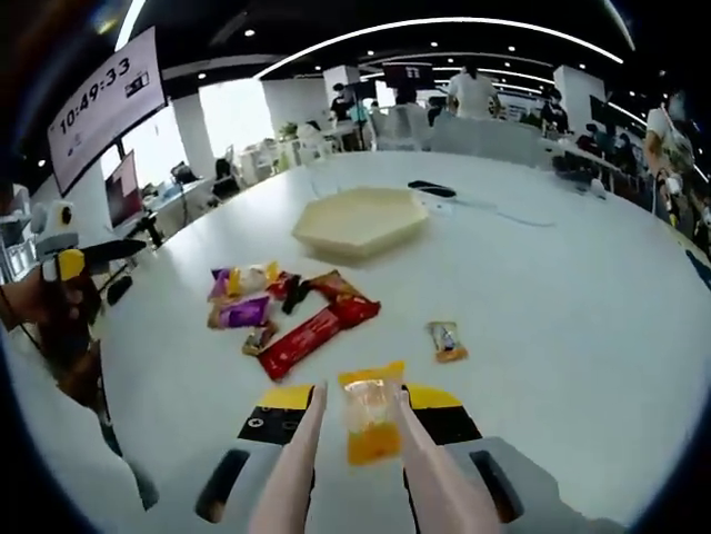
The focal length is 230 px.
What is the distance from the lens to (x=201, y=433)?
0.451ft

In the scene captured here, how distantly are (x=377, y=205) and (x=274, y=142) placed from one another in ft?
14.349

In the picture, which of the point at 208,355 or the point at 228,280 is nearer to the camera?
the point at 208,355

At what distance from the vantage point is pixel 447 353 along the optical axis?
0.579 ft

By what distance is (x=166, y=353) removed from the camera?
0.213 metres

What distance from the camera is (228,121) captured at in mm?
3669

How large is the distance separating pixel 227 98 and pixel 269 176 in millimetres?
2264

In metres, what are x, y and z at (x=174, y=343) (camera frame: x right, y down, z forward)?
(-0.238, 0.086, 0.225)

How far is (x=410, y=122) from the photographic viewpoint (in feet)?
5.559

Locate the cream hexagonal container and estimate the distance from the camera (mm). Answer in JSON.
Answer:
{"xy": [361, 220], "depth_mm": 386}

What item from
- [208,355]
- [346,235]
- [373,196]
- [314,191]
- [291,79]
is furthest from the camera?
[291,79]

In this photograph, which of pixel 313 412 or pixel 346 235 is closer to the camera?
pixel 313 412

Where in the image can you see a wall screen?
(100, 100)

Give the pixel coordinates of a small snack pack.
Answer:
(372, 421)

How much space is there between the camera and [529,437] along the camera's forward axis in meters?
0.105

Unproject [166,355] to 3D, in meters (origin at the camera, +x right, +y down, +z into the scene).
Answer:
(-0.245, 0.100, 0.210)

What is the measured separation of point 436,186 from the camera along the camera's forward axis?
460 millimetres

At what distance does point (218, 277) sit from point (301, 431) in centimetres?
29.7

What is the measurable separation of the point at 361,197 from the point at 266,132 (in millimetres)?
5635

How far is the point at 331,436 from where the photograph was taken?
0.459ft
